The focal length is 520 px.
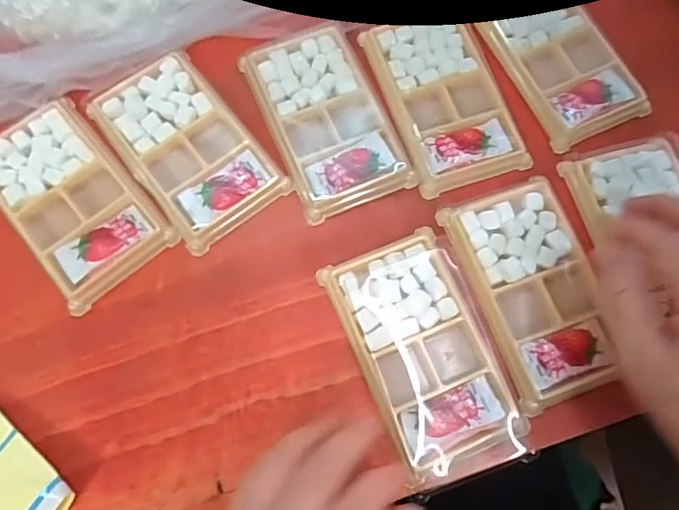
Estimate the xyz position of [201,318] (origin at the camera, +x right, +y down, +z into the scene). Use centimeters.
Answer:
(-8.6, 3.9, 32.4)

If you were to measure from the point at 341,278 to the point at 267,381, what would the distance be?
7.7 centimetres

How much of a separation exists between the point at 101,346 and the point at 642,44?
44.2cm

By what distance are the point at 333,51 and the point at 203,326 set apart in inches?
8.42

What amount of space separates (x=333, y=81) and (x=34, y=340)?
0.852 feet

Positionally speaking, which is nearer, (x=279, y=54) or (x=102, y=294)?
(x=102, y=294)

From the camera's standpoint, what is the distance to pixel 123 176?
0.344 metres

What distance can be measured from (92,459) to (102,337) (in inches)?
2.77

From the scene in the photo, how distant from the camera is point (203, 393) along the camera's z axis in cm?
31.2

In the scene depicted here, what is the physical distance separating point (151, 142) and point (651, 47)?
376 mm

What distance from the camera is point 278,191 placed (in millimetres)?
349

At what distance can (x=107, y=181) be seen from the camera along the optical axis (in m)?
0.343

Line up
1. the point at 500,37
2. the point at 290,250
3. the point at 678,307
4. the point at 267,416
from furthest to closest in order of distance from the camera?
1. the point at 500,37
2. the point at 290,250
3. the point at 267,416
4. the point at 678,307

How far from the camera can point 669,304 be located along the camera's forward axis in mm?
252

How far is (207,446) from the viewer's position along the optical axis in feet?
1.007

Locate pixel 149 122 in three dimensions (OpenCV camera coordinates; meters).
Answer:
(-0.130, -0.091, 0.356)

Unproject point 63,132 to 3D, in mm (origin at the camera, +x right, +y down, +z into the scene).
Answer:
(-187, -83, 353)

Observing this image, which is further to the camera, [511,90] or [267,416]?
[511,90]

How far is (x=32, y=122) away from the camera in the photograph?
0.352 m

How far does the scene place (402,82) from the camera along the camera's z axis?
368 mm

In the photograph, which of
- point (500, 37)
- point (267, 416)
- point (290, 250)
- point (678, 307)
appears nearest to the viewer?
point (678, 307)

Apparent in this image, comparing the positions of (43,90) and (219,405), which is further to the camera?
(43,90)

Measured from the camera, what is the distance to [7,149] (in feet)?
1.135
